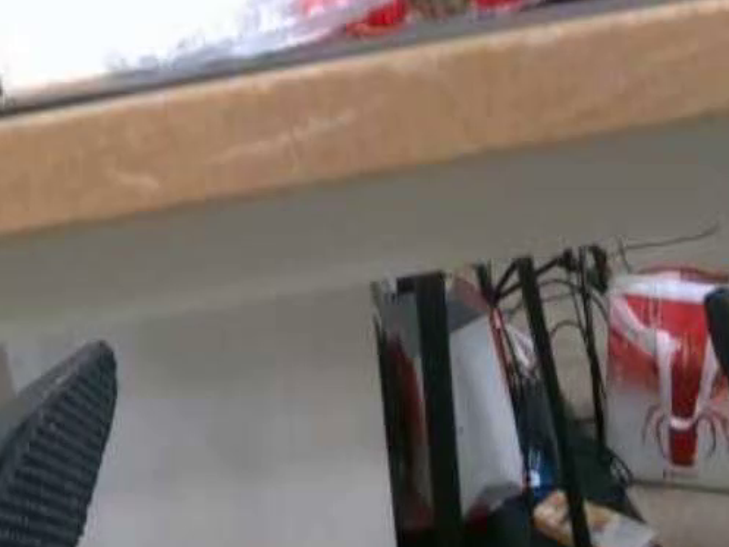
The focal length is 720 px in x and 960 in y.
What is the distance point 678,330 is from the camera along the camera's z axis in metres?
1.351

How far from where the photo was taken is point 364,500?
3.016 feet

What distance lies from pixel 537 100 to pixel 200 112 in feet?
0.266

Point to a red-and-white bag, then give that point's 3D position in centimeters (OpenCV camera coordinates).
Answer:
(682, 389), at (60.2, 16.5, 134.9)

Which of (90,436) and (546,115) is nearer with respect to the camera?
(90,436)

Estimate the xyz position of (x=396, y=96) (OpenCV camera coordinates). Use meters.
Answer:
(0.008, -0.032, 0.172)

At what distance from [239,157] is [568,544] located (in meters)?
1.111

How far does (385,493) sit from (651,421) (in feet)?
2.329

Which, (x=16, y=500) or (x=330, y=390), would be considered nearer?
(x=16, y=500)

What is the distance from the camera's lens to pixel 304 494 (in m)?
0.913

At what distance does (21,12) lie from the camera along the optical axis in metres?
0.426

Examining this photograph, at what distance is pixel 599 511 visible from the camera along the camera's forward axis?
1203 mm

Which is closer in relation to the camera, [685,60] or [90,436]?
[90,436]

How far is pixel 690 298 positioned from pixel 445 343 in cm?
60.0

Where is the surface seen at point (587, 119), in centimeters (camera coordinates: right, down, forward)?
(5.4, -2.8, 17.4)

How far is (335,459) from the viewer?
0.906 meters

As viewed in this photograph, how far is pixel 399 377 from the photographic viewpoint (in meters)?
1.205

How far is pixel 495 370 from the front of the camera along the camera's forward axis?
3.827 ft
